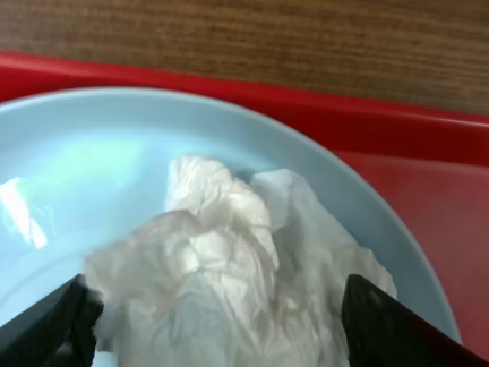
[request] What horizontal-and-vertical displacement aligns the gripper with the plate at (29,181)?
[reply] Left: 0.054 m and up: 0.022 m.
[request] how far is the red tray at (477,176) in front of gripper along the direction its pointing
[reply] 0.041 m.
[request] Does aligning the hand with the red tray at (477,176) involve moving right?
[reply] Yep.
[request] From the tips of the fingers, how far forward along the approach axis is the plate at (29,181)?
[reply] 0.020 m.
